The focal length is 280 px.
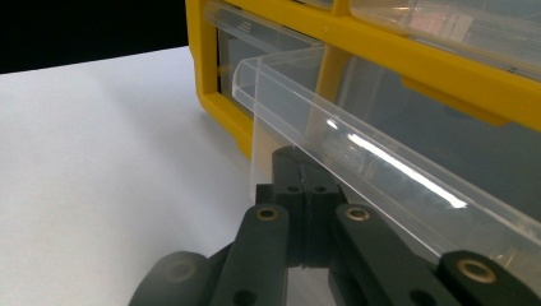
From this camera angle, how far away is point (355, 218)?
0.070 metres

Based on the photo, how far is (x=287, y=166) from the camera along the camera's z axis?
9.3 centimetres

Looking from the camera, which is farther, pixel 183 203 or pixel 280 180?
pixel 183 203

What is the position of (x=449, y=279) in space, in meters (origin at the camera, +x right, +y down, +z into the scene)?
(0.036, 0.025, 0.055)

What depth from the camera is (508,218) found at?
0.190 ft

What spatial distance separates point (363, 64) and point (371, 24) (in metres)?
0.017

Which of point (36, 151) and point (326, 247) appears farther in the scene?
point (36, 151)

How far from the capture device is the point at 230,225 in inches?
6.87

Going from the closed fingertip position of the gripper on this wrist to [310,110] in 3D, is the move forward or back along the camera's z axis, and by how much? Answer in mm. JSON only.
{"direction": "back", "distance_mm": 27}

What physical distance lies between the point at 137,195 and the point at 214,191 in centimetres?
5.2

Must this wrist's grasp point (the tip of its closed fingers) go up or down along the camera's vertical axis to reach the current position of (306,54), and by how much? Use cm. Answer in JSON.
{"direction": "up", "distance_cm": 5.6}

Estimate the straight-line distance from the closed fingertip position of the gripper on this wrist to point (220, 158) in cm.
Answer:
12.0

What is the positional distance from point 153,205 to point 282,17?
14.0 centimetres

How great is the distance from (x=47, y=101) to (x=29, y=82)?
51mm

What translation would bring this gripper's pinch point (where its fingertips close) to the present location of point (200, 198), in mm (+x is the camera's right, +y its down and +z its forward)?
(-56, 22, 76)

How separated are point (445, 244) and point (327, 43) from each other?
102mm

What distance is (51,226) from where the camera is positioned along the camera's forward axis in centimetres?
16.3

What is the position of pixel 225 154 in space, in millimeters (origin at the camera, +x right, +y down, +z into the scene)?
(-36, 1, 226)

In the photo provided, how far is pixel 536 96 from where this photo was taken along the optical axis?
8.3 cm

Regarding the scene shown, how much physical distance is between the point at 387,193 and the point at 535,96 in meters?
0.056

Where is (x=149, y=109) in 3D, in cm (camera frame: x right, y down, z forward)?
(-11.6, -4.3, 26.9)

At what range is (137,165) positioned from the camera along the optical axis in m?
0.208

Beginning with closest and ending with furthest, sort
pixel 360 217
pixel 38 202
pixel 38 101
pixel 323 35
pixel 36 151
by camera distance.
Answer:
1. pixel 360 217
2. pixel 323 35
3. pixel 38 202
4. pixel 36 151
5. pixel 38 101

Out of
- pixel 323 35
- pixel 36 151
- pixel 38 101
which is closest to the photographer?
pixel 323 35

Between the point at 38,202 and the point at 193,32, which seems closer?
the point at 38,202

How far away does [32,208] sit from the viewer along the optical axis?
0.561 ft

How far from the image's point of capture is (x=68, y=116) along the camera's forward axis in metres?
0.249
